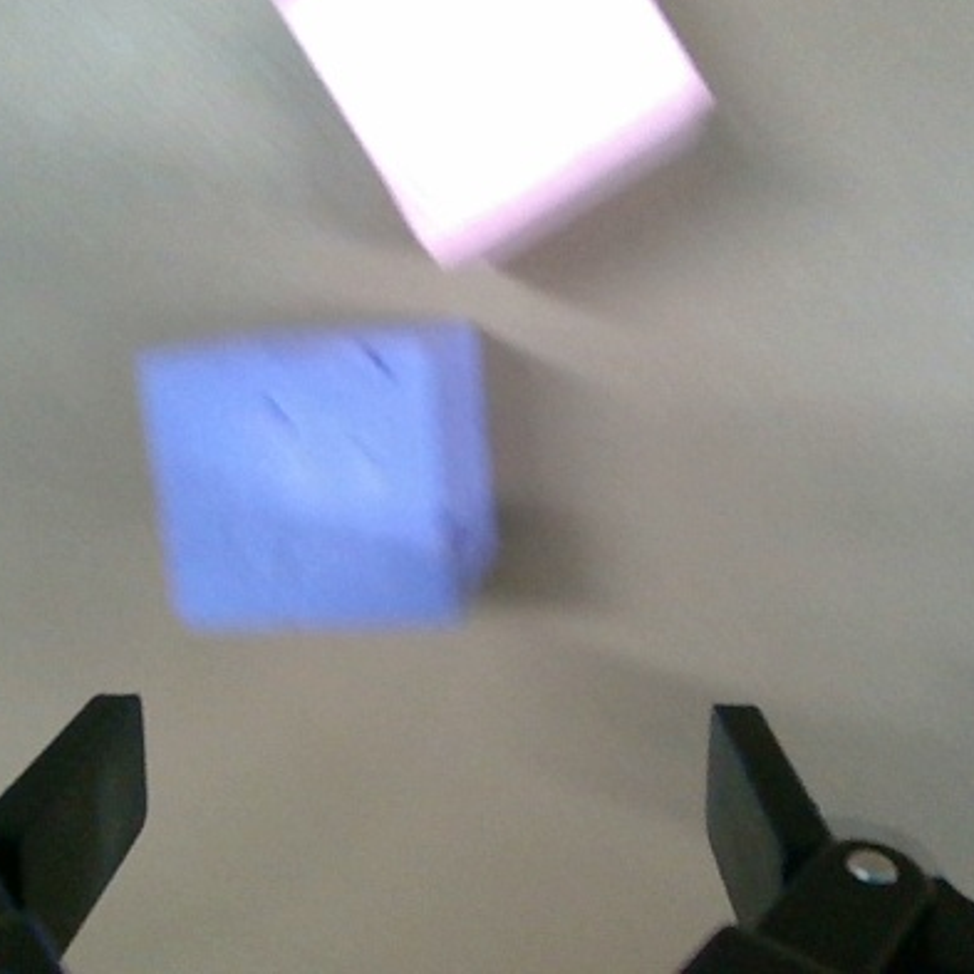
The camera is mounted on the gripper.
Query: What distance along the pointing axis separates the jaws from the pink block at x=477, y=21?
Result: 2.6 cm
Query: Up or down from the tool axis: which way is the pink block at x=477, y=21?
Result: up
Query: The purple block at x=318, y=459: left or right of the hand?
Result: left
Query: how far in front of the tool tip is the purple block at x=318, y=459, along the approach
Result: 3.9 cm
